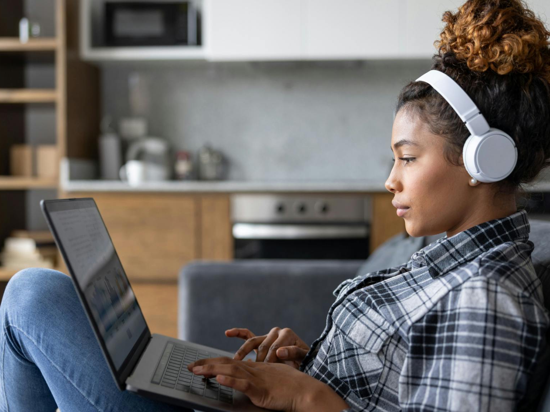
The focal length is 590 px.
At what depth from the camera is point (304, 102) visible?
3.30m

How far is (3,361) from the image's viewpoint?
3.15ft

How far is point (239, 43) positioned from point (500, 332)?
243 cm

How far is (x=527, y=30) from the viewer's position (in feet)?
2.71

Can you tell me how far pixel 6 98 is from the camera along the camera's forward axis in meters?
2.80

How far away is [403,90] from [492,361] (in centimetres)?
44

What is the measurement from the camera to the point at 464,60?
0.84m

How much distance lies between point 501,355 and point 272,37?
242cm

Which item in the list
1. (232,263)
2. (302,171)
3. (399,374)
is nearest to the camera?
(399,374)

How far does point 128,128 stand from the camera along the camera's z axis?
329 centimetres

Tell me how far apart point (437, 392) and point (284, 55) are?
7.88 ft

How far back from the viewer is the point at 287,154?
3.33m

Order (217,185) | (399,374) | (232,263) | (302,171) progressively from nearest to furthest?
(399,374) → (232,263) → (217,185) → (302,171)

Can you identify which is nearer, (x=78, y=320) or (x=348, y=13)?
(x=78, y=320)

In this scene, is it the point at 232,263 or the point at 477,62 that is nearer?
the point at 477,62

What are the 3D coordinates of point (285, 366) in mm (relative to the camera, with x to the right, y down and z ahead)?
(16, 231, 846)

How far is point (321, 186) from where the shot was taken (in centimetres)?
262

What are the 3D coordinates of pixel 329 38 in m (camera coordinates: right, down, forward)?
(0.26, -0.81, 2.84)

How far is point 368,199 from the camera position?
8.64 ft

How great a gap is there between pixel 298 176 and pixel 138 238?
3.34ft

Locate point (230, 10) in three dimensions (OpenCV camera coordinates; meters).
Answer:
(-0.22, -0.94, 2.86)

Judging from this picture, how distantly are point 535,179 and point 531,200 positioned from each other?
15 cm

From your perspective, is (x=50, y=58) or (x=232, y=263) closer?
(x=232, y=263)
